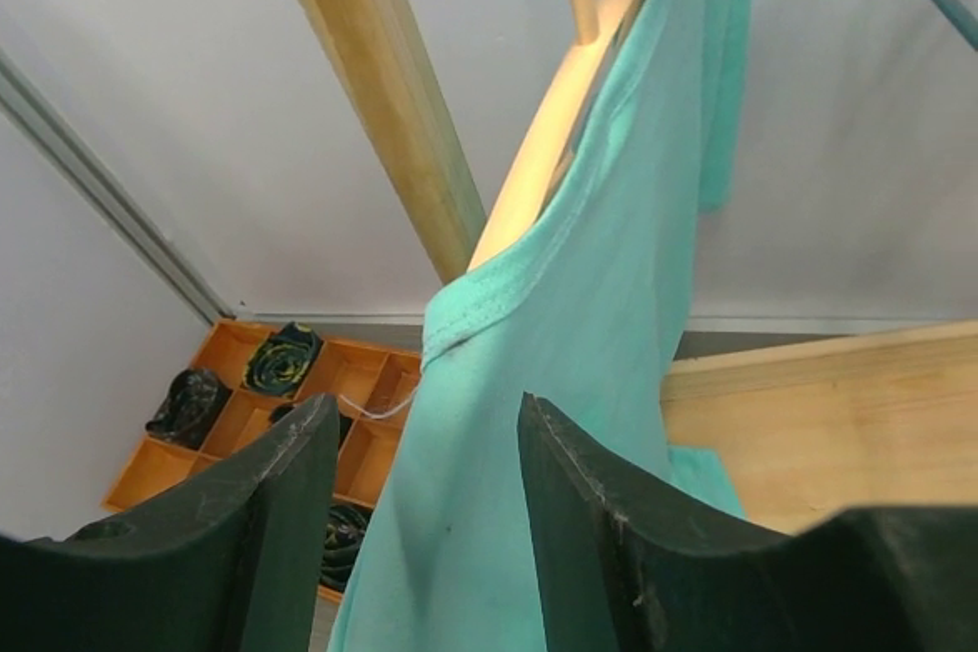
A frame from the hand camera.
how far ahead along the gripper direction is the t-shirt near (572, 317)
Use mm. No need to be exact. Number only.
Answer:
56
Which way to the t-shirt near (572, 317) from the tool tip, left or right?
Answer:
right
